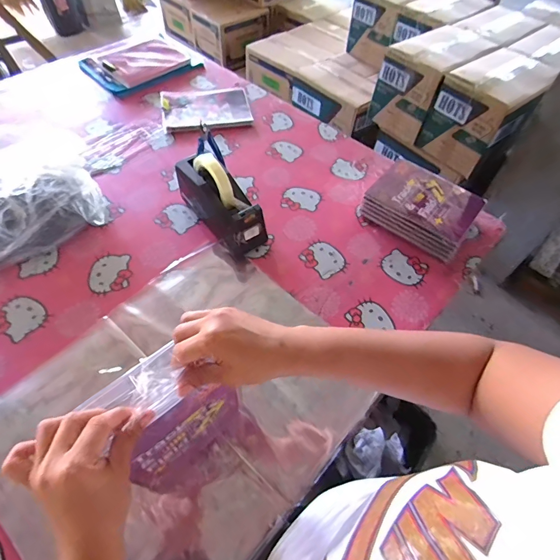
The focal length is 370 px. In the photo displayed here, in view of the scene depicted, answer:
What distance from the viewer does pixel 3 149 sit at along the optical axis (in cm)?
67.5

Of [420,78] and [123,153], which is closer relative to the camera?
[123,153]

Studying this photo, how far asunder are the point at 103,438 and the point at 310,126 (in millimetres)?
855

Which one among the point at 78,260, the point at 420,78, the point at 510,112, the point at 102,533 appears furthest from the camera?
the point at 420,78

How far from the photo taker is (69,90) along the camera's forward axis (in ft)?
3.195

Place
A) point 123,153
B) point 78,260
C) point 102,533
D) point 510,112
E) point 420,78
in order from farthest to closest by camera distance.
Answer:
point 420,78 → point 510,112 → point 123,153 → point 78,260 → point 102,533

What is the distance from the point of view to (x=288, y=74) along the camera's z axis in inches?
77.32

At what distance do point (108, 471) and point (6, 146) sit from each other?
0.661m

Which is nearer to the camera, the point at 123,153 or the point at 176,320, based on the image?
the point at 176,320

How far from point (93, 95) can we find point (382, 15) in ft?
4.861

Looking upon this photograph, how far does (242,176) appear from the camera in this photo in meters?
0.829

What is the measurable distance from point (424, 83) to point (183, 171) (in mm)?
1124

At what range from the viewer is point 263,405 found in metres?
0.547

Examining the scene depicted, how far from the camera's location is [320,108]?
6.148ft

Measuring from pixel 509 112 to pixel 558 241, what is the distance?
0.752m

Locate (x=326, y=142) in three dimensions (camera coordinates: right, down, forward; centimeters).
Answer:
(11.4, -33.5, 90.3)

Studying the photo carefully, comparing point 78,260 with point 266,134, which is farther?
point 266,134

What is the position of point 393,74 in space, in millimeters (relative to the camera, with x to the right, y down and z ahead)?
(446, -804, 1456)

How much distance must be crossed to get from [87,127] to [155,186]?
11.05 inches

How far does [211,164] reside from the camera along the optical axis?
2.091ft

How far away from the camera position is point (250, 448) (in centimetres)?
51.6

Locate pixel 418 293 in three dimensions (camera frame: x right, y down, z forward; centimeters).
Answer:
(24.8, 2.3, 66.6)

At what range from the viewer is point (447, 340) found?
14.61 inches
